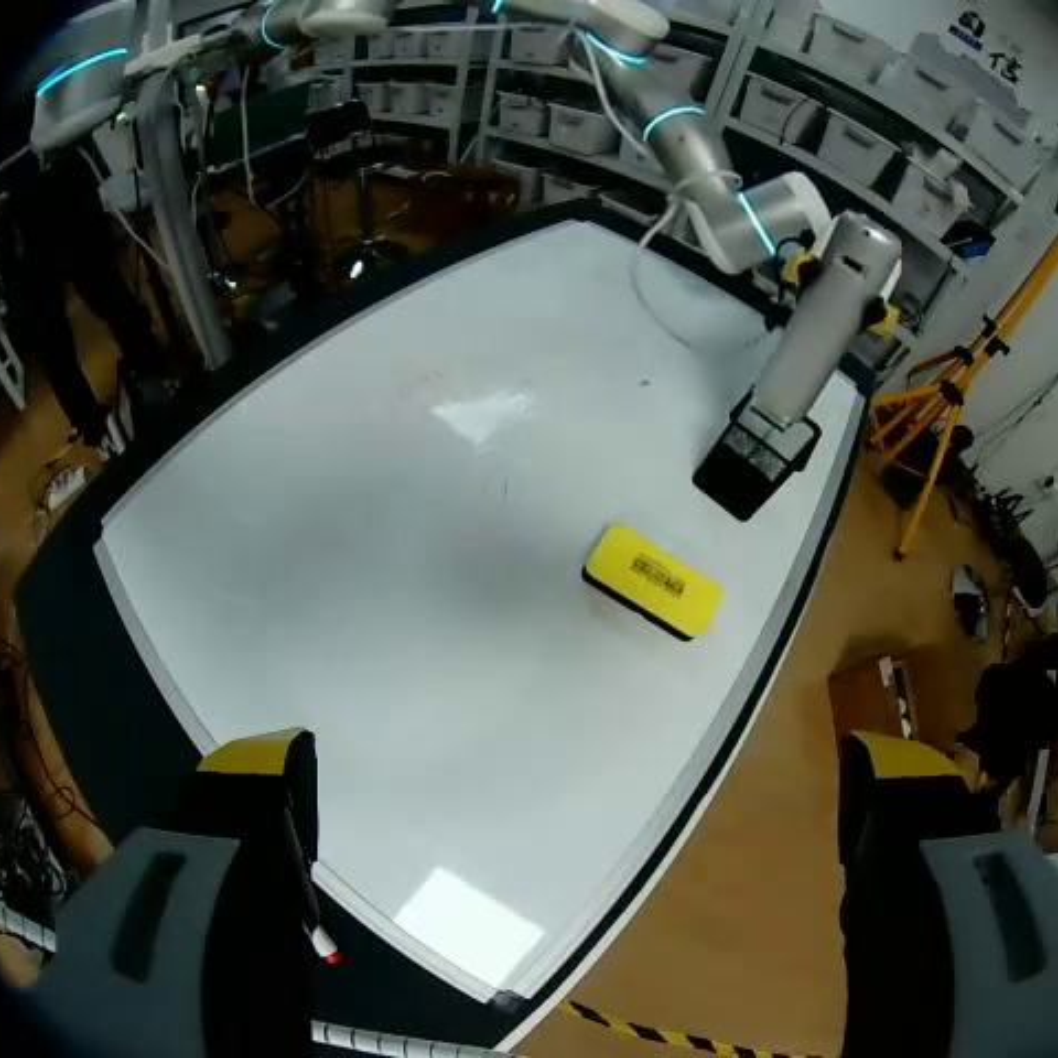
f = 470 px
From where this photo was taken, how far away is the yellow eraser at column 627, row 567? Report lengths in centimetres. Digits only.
36.4

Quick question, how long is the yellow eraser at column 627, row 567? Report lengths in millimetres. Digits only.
108

